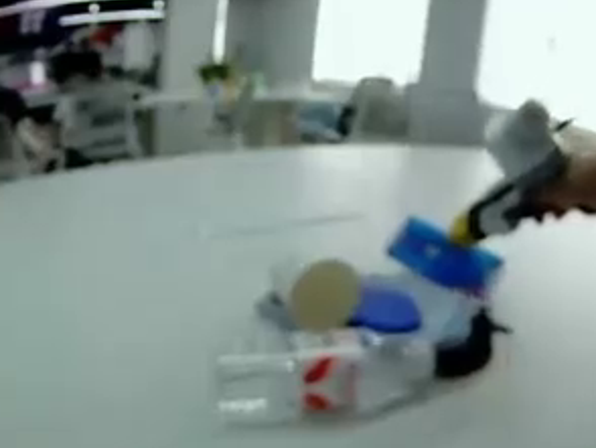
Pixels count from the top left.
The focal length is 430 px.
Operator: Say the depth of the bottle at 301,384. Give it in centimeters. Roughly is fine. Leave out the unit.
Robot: 30
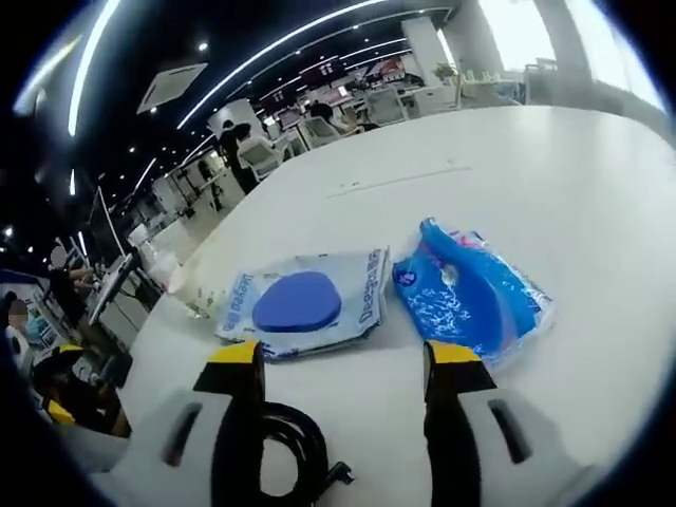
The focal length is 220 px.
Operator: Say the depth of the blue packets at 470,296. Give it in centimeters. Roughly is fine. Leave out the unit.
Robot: 14
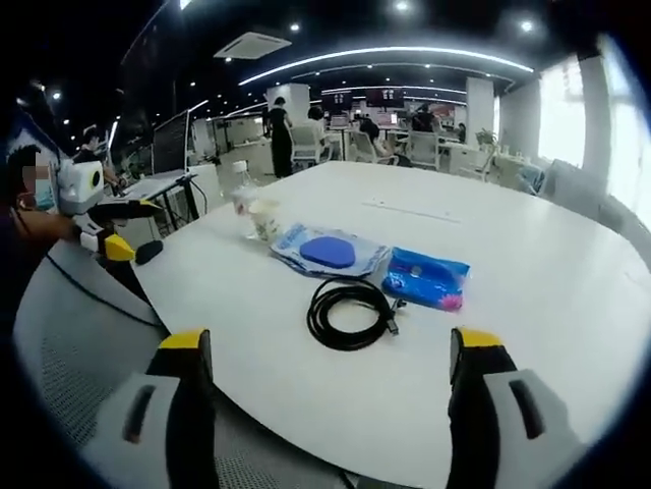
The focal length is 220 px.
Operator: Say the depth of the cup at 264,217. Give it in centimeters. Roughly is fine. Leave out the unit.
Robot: 42
